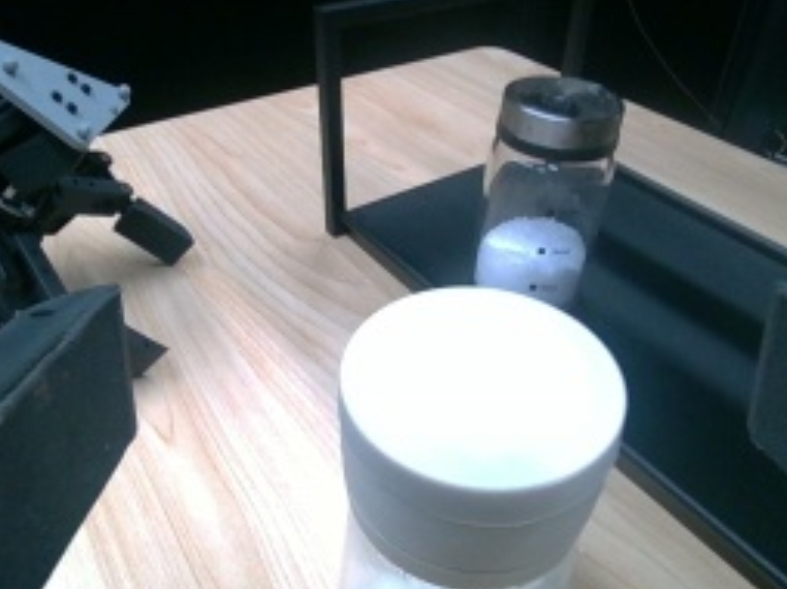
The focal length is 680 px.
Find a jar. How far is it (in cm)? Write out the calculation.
Location: (549, 165)
Endpoints: (484, 172), (605, 201)
Apparent span = √((605 - 484)² + (201 - 172)²) = 124 px
Physical span ≈ 5.3 cm
Distance = focal length × physical span / apparent span = 680 × 5.3 / 124 = 29.1 cm
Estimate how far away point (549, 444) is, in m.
0.10
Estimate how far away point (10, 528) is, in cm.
6.5
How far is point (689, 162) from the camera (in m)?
0.48
